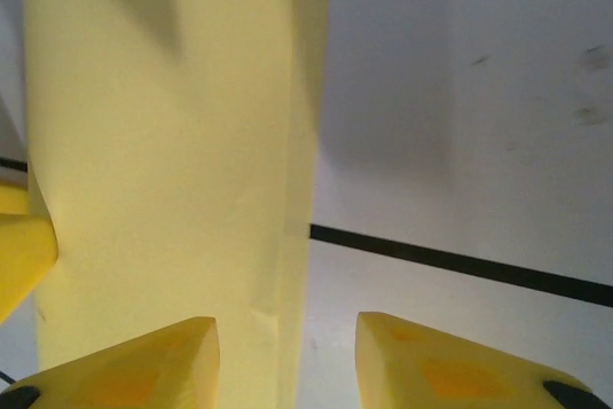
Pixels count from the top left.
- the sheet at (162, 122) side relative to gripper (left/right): left
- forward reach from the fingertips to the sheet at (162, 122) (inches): 2.2
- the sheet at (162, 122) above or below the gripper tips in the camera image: above
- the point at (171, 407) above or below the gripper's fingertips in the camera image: below
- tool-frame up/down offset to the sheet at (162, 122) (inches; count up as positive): 1.1
